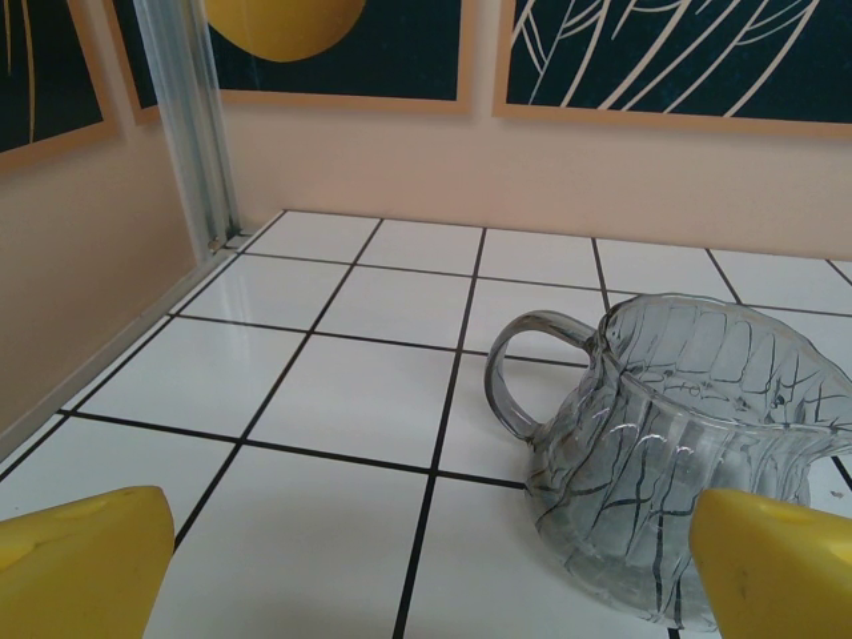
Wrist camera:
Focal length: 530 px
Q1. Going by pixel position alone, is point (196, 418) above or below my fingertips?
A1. above

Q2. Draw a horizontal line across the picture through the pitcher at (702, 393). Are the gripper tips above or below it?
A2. below

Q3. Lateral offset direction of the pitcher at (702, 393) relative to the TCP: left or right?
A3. right

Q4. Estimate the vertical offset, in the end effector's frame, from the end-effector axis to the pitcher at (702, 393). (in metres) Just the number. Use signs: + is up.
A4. -0.062

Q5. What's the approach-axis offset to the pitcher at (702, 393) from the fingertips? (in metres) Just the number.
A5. 0.130

